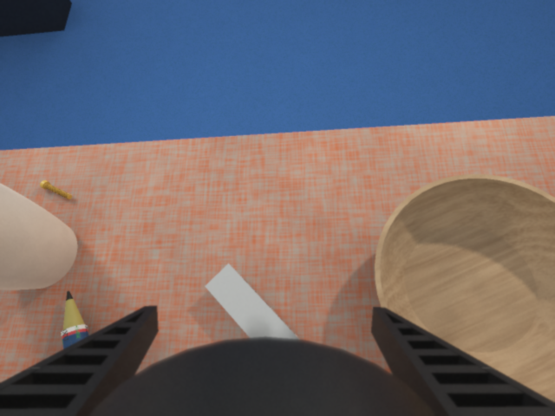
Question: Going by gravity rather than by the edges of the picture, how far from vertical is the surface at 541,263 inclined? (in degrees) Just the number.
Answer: 47

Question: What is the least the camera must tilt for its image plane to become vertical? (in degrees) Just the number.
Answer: 69

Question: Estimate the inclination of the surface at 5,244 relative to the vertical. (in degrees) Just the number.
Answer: 2

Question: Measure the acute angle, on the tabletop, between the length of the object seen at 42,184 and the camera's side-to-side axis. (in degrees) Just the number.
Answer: 26

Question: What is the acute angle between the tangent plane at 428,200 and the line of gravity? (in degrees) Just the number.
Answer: 29

